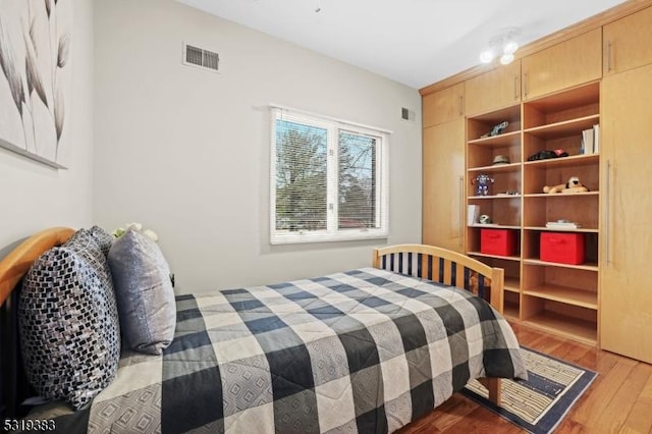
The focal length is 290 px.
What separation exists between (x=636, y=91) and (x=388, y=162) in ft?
6.63

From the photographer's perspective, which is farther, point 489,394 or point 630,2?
point 630,2

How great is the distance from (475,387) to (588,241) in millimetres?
1996

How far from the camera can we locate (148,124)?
208 centimetres

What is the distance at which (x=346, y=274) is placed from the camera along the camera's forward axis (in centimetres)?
227

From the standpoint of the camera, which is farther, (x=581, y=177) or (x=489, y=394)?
(x=581, y=177)

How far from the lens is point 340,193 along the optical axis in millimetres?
3086

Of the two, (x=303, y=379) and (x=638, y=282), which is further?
(x=638, y=282)

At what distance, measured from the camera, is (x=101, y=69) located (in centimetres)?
194

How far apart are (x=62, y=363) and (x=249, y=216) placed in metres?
1.80

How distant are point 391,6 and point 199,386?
105 inches

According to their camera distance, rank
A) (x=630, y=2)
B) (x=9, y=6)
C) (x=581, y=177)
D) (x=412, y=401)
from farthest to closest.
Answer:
(x=581, y=177), (x=630, y=2), (x=412, y=401), (x=9, y=6)

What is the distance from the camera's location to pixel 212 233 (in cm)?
232

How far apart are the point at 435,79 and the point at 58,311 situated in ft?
12.6

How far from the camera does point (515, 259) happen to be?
2.90 m

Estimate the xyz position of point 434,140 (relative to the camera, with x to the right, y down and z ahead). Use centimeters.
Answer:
(134, -95, 362)

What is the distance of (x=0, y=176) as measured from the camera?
819mm

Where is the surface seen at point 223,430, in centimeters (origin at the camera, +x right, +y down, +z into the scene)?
(-30, 63, 87)

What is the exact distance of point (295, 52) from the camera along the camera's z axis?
8.95ft

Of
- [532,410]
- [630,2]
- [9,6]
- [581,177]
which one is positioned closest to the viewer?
[9,6]

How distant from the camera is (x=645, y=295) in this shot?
84.4 inches

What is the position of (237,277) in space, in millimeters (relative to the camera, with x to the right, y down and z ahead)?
(-736, 506, 2438)

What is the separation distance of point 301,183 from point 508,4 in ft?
7.05
